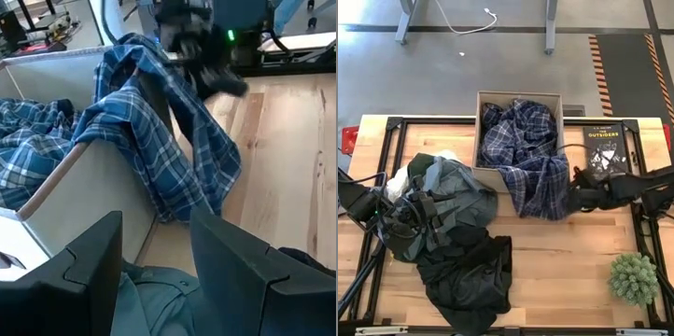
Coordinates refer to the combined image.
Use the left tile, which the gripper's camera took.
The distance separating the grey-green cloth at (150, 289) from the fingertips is 20 cm.
